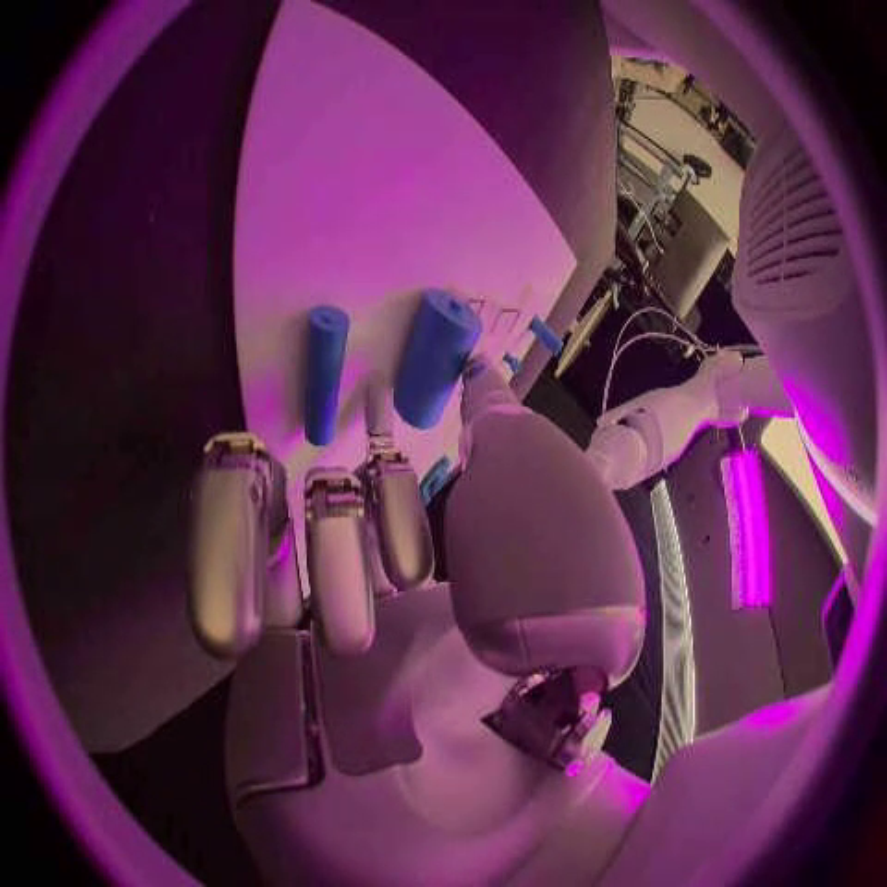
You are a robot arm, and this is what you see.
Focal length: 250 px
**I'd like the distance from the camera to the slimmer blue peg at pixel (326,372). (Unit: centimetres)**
About 8 centimetres from the camera.

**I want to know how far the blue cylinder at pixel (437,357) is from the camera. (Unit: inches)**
Roughly 5 inches from the viewpoint.

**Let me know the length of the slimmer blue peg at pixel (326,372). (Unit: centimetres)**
5 centimetres.

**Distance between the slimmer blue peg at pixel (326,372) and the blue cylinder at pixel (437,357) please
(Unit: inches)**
Straight line: 2 inches.

